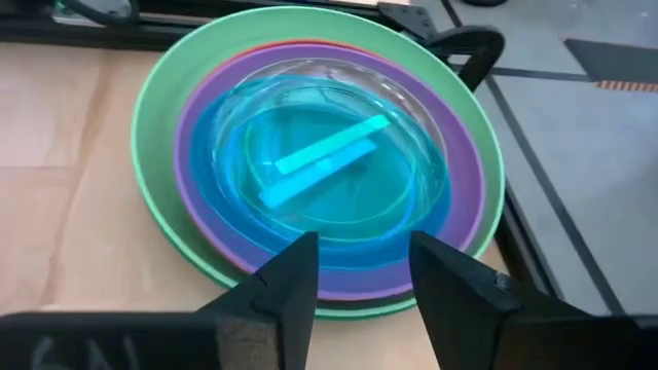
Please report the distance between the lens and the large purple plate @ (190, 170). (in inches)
7.3
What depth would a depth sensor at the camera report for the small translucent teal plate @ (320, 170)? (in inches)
8.4
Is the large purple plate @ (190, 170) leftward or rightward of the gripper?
left
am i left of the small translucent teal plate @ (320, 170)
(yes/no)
No
